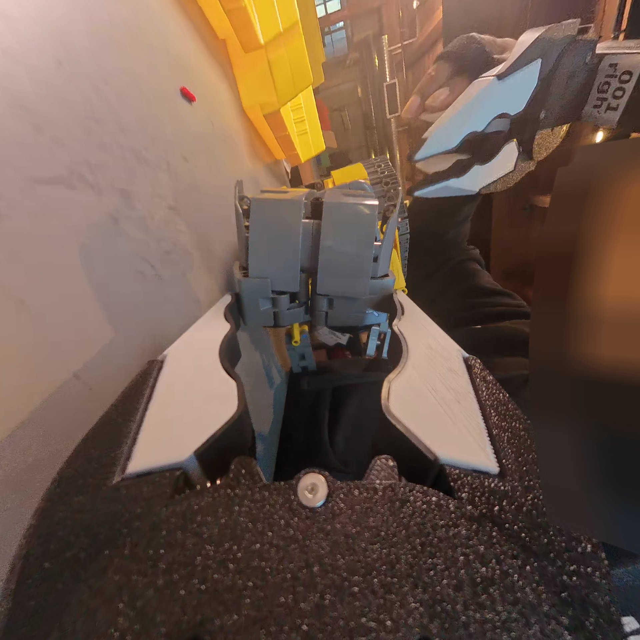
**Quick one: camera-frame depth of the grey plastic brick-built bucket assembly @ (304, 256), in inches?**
4.8 in

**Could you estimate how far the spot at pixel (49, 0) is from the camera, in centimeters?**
10.8 cm

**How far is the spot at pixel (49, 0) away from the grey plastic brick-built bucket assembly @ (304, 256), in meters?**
0.143 m

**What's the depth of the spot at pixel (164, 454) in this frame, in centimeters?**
6.2 cm

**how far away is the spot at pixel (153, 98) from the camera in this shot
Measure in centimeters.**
16.5 cm

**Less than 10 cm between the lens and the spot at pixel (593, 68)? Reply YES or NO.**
NO

